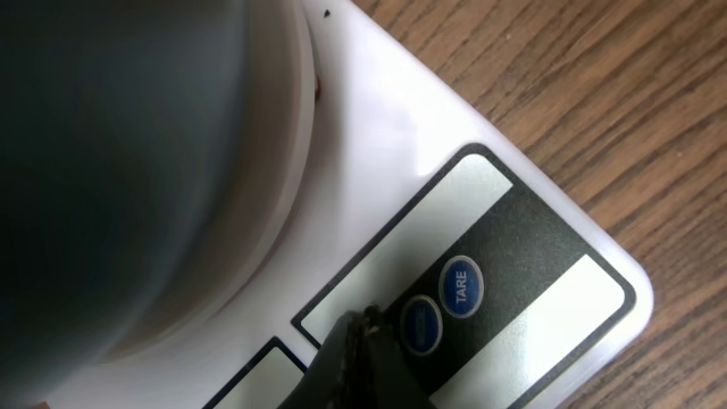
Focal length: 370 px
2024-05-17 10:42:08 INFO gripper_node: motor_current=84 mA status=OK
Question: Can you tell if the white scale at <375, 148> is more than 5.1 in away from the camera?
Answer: no

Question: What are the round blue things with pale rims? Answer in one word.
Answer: Buttons

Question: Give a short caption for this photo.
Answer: White scale on a wooden surface

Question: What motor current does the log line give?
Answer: 84 mA

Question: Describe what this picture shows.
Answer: A close-up of a white scale with a dark and silver panel and two blue buttons, sitting on a wood-grain surface, with a large dark, blurry shape on the left.

